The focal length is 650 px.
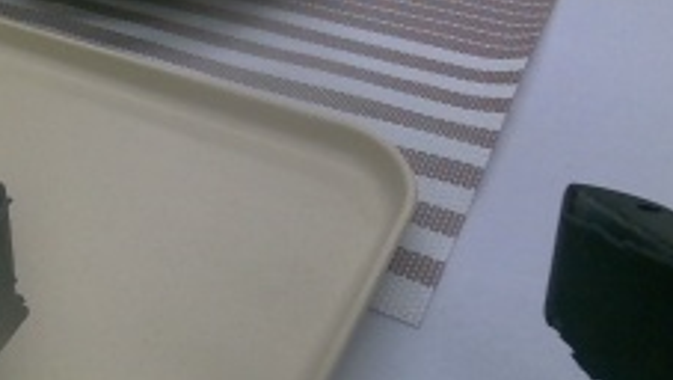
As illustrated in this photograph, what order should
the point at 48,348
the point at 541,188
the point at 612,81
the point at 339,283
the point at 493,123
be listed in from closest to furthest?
the point at 48,348 → the point at 339,283 → the point at 541,188 → the point at 493,123 → the point at 612,81

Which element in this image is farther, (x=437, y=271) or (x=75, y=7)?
(x=75, y=7)

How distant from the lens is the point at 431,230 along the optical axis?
0.677 feet

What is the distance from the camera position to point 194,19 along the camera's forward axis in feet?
0.963

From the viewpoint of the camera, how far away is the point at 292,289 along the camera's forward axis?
0.589ft

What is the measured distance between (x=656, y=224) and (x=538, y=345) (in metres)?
0.100

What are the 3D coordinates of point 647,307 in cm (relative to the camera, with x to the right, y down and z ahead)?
(3.6, 1.4, 8.4)

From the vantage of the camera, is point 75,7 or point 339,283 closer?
point 339,283

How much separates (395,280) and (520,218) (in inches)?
1.98

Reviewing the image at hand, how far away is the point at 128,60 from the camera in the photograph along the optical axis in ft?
0.788

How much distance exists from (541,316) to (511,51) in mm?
140

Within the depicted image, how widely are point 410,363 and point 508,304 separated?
3.5cm

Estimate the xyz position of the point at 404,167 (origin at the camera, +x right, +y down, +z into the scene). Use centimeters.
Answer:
(2.0, -0.7, 20.4)

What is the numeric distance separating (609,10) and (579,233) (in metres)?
0.268

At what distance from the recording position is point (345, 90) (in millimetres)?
257

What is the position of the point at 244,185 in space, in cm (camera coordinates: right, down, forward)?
(-3.0, -0.1, 20.8)

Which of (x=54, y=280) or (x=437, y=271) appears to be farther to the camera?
(x=437, y=271)

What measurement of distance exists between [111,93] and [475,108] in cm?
13.9

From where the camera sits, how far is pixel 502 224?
0.212 metres

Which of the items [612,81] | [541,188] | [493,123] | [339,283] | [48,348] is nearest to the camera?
[48,348]

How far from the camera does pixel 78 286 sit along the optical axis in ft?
0.565

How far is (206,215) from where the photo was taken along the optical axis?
0.646 feet

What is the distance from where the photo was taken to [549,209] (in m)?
0.219
